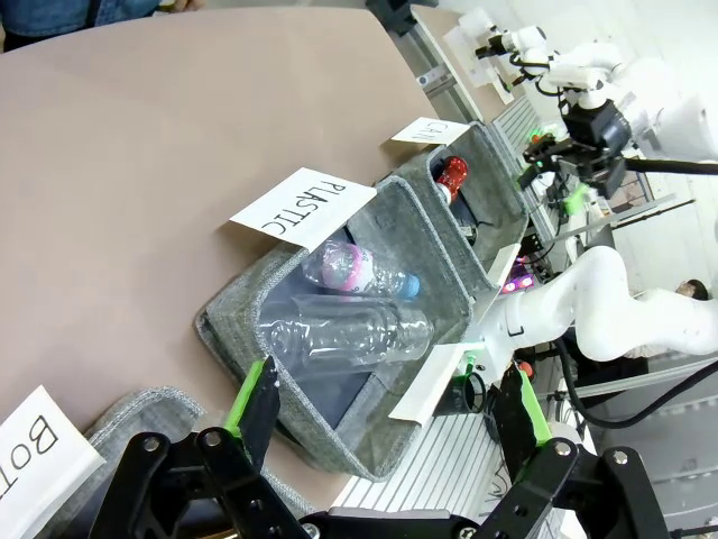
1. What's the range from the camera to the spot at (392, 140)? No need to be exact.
67 cm
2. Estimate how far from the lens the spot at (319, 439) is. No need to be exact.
34 cm
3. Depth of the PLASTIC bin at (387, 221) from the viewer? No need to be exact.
51 cm
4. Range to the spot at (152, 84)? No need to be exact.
38 cm
